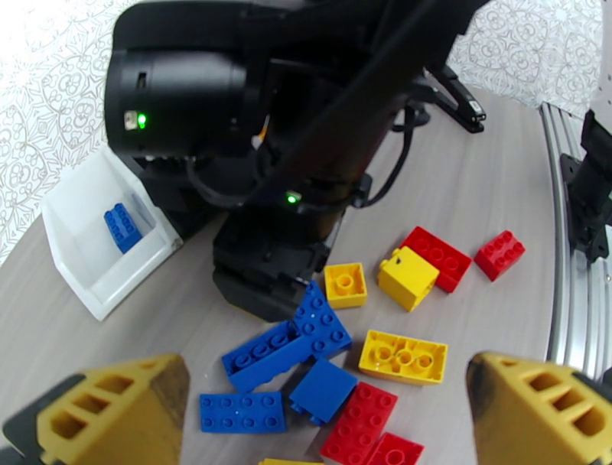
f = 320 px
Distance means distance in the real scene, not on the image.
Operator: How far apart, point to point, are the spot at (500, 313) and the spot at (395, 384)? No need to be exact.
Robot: approx. 5 in
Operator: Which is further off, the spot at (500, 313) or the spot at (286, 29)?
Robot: the spot at (500, 313)
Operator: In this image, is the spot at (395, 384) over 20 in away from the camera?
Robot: no
